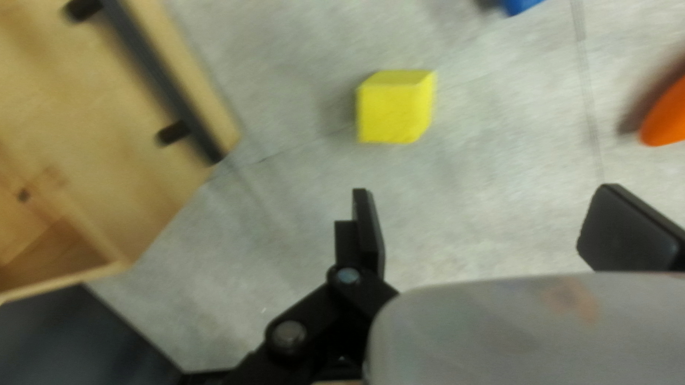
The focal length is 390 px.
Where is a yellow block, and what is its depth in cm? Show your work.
Location: (395, 107)
Opposite edges: (396, 70), (396, 143)
Size in pixels = 143 - 70 = 73 px
True size: about 4.8 cm
Depth = focal length * true size / size in pixels = 390 * 4.8 / 73 = 25.6 cm
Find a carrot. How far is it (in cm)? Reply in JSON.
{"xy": [666, 118], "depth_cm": 22.1}
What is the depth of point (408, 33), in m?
0.245
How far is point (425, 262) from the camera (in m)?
0.363
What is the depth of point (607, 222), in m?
0.139
